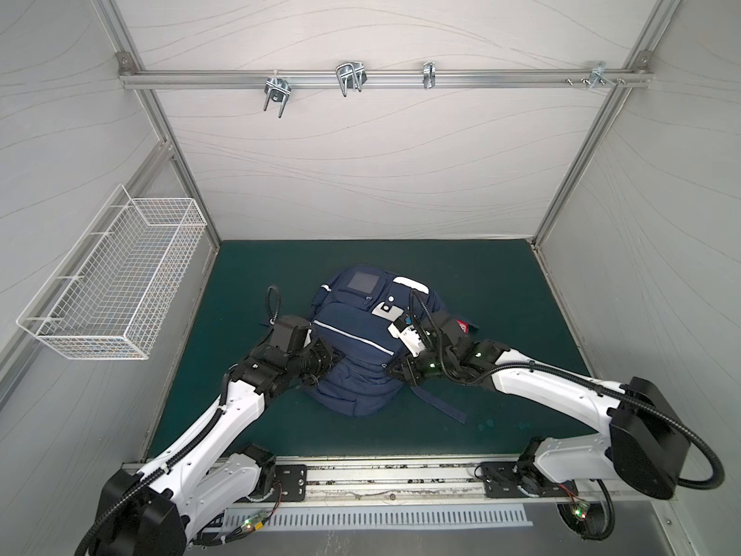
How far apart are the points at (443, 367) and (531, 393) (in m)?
0.157
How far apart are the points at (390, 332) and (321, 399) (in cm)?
24.9
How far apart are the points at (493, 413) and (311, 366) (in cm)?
48.5
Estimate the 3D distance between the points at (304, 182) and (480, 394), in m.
0.809
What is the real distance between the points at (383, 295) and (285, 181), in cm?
47.7
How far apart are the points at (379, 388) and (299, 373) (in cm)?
21.9
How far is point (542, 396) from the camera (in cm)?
52.3
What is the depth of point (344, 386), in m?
0.812
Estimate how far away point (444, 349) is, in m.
0.652
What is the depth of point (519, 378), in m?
0.548
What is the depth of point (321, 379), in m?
0.724
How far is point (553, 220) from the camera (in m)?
1.178
